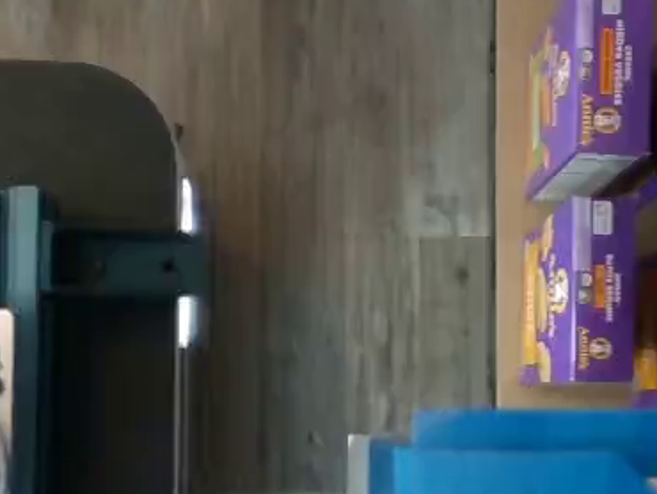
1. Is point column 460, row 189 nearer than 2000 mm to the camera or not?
yes
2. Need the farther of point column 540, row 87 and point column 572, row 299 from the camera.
point column 540, row 87
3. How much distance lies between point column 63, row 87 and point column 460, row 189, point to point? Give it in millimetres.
459 mm
